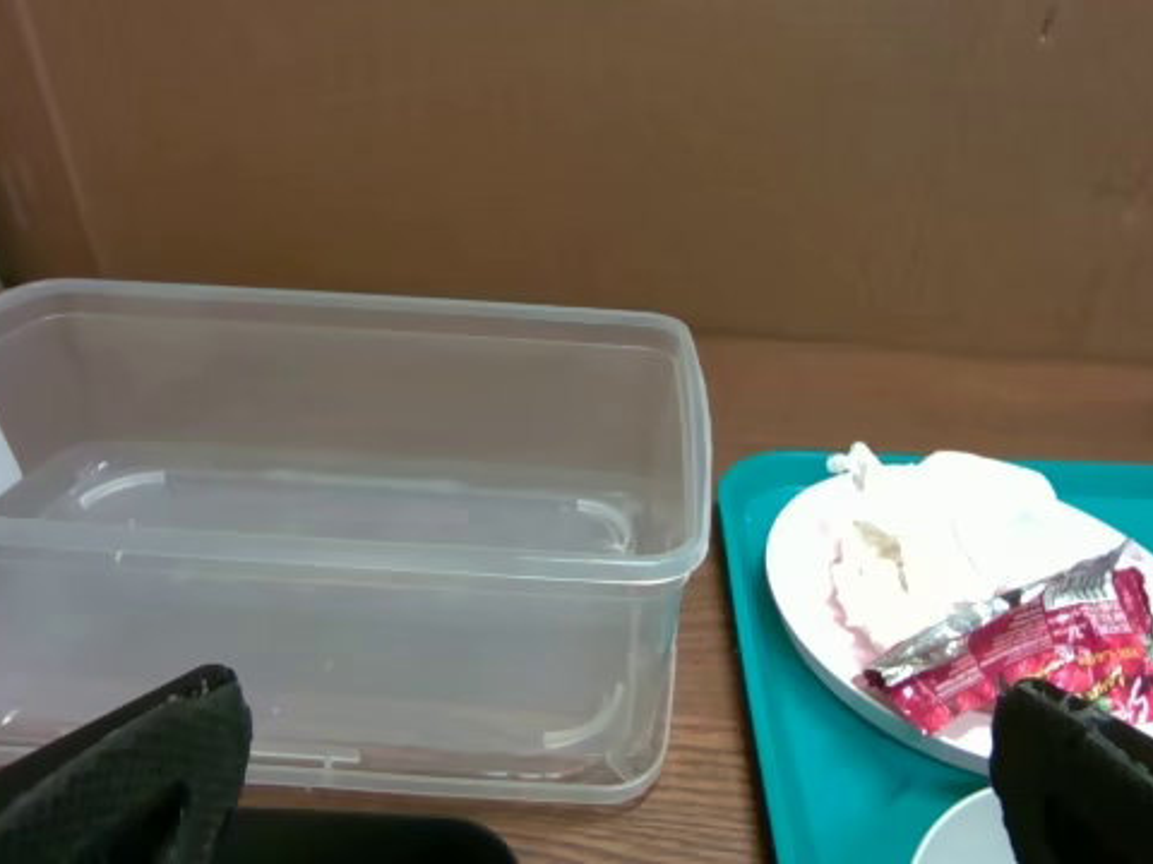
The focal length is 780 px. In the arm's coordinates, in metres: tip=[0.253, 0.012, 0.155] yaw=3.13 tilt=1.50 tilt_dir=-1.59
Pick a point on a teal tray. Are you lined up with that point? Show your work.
Teal tray: at (858, 793)
Spot straight below the gripper: below the picture
Error right in the picture ~ 0.093 m
Error up in the picture ~ 0.107 m
Picture right, in the arm's axes = (cos(yaw), sin(yaw)) = (cos(3.13), sin(3.13)) = (-1.000, 0.012)
Picture up, in the arm's axes = (-sin(yaw), cos(yaw)) = (-0.012, -1.000)
Move = error right * picture right + error up * picture up = 0.093 * (-1.000, 0.012) + 0.107 * (-0.012, -1.000) = (-0.094, -0.106) m
New position = tip + move = (0.253, 0.012) + (-0.094, -0.106) = (0.159, -0.094) m
Distance to move = sqrt((-0.094)**2 + (-0.106)**2) = 0.142 m
Lined up (within 0.02 m)? 0.142 >= 0.02, so no
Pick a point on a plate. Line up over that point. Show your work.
Plate: at (1062, 538)
Spot straight below the gripper: below the picture
Error right in the picture ~ 0.221 m
Error up in the picture ~ 0.236 m
Picture right, in the arm's axes = (cos(yaw), sin(yaw)) = (cos(3.13), sin(3.13)) = (-1.000, 0.012)
Picture up, in the arm's axes = (-sin(yaw), cos(yaw)) = (-0.012, -1.000)
Move = error right * picture right + error up * picture up = 0.221 * (-1.000, 0.012) + 0.236 * (-0.012, -1.000) = (-0.224, -0.233) m
New position = tip + move = (0.253, 0.012) + (-0.224, -0.233) = (0.029, -0.221) m
Distance to move = sqrt((-0.224)**2 + (-0.233)**2) = 0.323 m
Lined up before the move (within 0.02 m)? 0.323 >= 0.02, so no
